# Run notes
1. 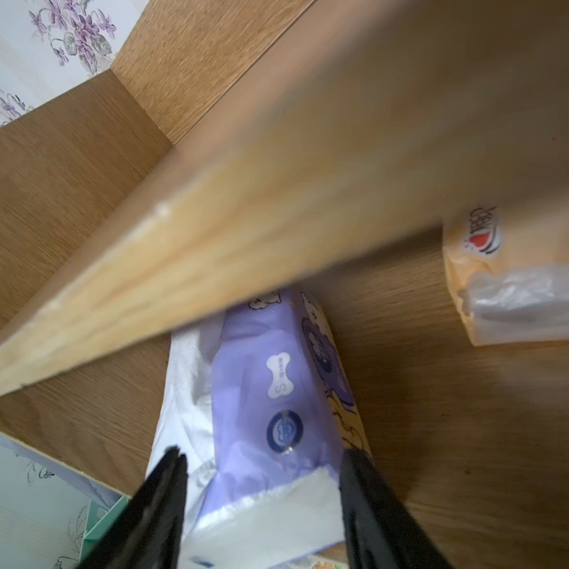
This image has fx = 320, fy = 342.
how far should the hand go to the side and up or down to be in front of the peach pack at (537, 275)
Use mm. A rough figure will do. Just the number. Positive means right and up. [104, 37]
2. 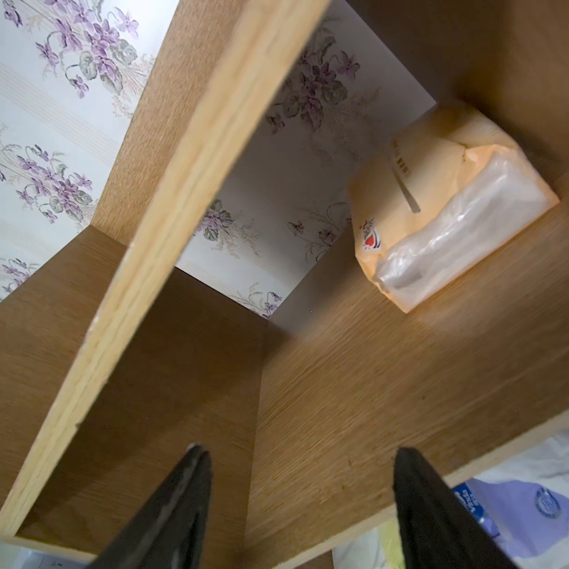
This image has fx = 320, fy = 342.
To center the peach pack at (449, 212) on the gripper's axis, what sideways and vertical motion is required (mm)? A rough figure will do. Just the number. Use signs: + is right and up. [78, 45]
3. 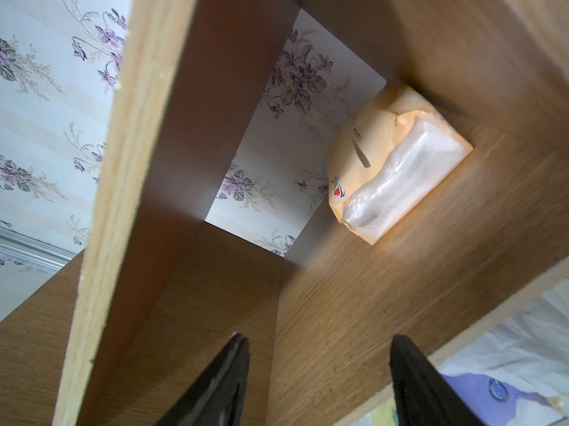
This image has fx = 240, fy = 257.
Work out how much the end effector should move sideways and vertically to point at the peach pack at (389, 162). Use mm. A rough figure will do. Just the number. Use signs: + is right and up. [50, 44]
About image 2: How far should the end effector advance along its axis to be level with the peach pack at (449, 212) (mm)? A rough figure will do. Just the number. 101
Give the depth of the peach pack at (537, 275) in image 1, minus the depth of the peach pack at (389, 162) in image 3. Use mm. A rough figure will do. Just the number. -42
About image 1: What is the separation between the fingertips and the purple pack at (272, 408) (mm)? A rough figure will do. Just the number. 37
